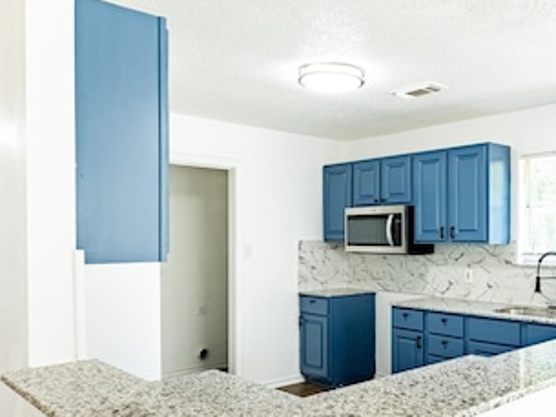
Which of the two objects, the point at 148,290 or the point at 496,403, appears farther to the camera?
the point at 148,290

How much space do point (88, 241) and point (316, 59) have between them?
1915 millimetres

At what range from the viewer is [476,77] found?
11.4ft

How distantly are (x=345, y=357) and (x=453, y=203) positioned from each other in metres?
1.77

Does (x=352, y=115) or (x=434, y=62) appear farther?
(x=352, y=115)

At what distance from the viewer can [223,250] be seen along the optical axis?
6.20 metres

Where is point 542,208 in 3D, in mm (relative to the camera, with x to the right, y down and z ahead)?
(2061, -3, 4162)

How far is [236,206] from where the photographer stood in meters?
5.18

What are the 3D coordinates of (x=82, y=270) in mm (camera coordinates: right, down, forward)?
(-524, 175, 1644)

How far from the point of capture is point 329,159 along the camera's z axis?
5.83 metres

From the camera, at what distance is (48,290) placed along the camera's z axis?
158 centimetres

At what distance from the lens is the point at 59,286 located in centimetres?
160

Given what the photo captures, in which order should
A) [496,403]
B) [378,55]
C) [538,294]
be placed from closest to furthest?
[496,403] < [378,55] < [538,294]

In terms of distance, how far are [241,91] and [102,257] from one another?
2488 millimetres

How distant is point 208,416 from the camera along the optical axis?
1.01 metres

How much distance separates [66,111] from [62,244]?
0.36 m

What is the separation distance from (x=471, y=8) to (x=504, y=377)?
70.5 inches

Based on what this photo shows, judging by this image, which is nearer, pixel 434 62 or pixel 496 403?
pixel 496 403

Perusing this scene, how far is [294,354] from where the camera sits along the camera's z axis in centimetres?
541

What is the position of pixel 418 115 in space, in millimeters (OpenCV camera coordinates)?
(1174, -765, 4612)

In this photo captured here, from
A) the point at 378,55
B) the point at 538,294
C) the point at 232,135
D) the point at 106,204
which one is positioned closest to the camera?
the point at 106,204

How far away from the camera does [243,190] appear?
5.22 metres

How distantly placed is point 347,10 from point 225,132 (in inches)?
106
